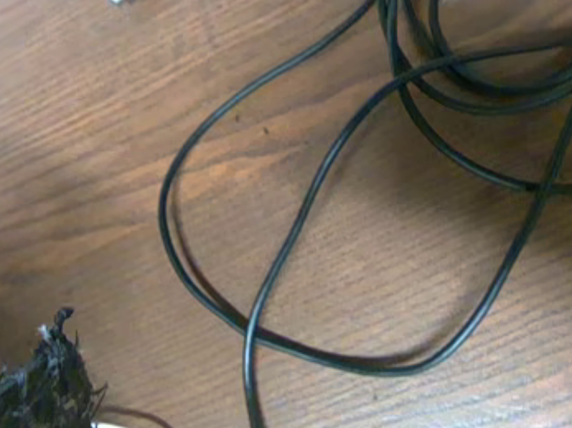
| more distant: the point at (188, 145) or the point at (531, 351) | point at (188, 145) |
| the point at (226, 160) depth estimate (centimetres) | 30.2 |
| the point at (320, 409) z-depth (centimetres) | 25.7 |
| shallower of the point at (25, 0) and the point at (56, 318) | point at (56, 318) |
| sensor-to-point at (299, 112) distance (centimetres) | 29.0 |
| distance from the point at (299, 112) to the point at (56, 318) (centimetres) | 17.9 |
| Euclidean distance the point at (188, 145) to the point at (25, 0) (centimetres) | 18.6 |
